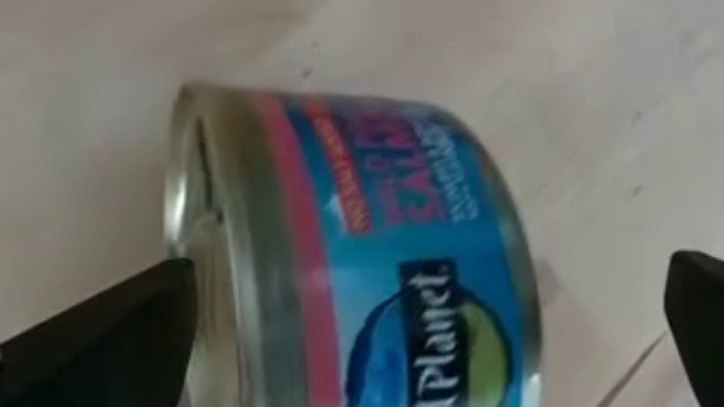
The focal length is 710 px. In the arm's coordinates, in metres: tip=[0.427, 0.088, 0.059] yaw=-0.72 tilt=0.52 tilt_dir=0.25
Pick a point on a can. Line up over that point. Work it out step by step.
Can: at (345, 310)
Where the gripper would land: (450, 292)
Gap right in the picture ≈ -0.021 m
Gap up in the picture ≈ 0.000 m
Picture right, in the arm's axes = (cos(yaw), sin(yaw)) = (cos(-0.72), sin(-0.72)) = (0.752, -0.659)
Picture up, in the arm's axes = (-sin(yaw), cos(yaw)) = (0.659, 0.752)
Move = gap right · picture right + gap up · picture up = -0.021 · (0.752, -0.659) + 0.000 · (0.659, 0.752) = (-0.016, 0.014) m
New position = tip + move = (0.427, 0.088) + (-0.016, 0.014) = (0.411, 0.102) m
Distance to move = √((-0.016)² + 0.014²) = 0.021 m
Lined up before moving (within 0.02 m)? 0.021 ≥ 0.02, so no
